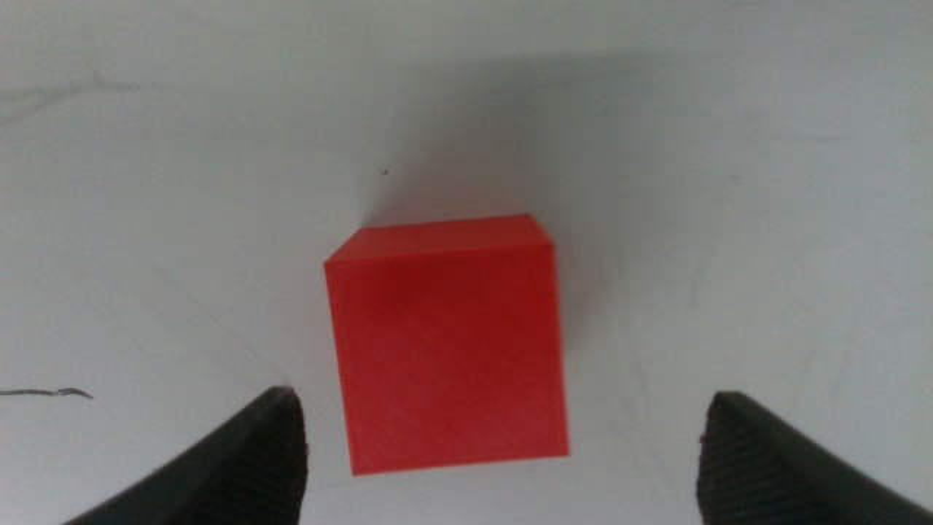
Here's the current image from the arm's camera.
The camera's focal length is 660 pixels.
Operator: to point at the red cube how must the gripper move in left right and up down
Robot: Left by 0.011 m / up by 0.007 m.
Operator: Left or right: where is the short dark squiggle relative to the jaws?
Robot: Left.
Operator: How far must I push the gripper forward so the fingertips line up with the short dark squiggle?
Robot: Approximately 0.060 m.
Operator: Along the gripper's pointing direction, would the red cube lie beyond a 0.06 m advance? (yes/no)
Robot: No.
